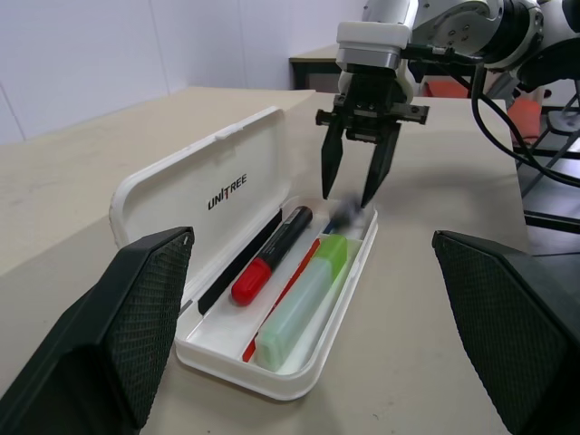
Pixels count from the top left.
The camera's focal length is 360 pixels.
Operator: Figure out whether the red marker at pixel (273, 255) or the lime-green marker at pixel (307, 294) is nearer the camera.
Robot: Pretty sure it's the lime-green marker.
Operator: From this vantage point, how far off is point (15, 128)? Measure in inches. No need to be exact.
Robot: Point (15, 128) sits about 25 inches away.
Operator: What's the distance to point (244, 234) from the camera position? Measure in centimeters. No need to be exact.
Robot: It's 29 centimeters away.
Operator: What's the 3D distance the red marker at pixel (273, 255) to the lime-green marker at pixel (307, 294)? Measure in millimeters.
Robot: Around 54 millimeters, point to point.
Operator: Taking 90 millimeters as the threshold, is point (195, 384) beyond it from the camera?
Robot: yep
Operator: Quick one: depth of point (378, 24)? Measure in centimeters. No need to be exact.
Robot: About 24 centimeters.
